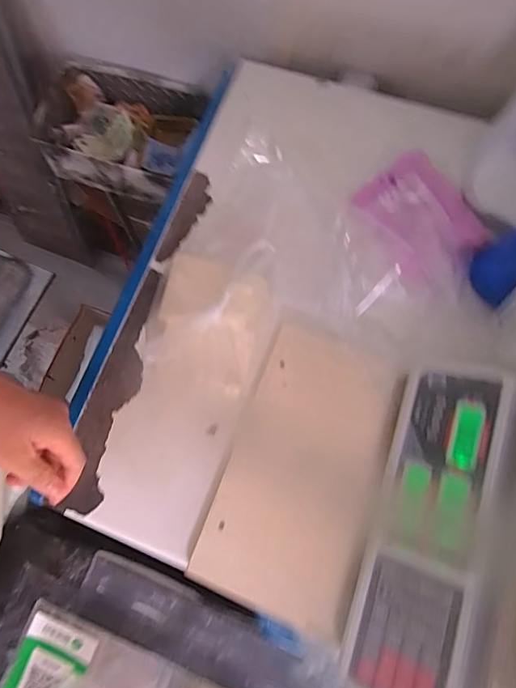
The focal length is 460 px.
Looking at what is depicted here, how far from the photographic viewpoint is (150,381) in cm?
54.7

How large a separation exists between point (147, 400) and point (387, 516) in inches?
11.25

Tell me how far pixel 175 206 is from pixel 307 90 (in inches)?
10.77

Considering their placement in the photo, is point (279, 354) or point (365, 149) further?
point (365, 149)

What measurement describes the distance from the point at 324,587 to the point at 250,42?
0.773 m

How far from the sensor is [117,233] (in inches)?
53.02

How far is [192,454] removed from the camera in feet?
1.745

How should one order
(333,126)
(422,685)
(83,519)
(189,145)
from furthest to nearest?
(189,145)
(333,126)
(83,519)
(422,685)

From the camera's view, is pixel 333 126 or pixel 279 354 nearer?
pixel 279 354

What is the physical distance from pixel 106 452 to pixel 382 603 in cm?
32.5

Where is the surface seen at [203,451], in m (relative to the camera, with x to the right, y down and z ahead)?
(-0.069, 0.122, 0.532)

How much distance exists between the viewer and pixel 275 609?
0.484 m

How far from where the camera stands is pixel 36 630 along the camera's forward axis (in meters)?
0.522

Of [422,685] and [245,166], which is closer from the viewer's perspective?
[422,685]

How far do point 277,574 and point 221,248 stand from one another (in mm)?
377

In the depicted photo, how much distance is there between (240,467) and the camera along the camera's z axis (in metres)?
0.524

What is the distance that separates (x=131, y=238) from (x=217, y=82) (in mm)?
642

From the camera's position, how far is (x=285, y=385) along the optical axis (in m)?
0.542

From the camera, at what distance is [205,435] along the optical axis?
535 millimetres

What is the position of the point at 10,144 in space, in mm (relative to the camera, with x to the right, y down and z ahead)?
(-620, -497, 1046)

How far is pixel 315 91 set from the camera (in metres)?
0.684

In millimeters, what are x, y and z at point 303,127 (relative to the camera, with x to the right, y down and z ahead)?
(58, -309, 649)

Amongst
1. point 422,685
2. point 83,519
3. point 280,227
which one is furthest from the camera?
point 280,227
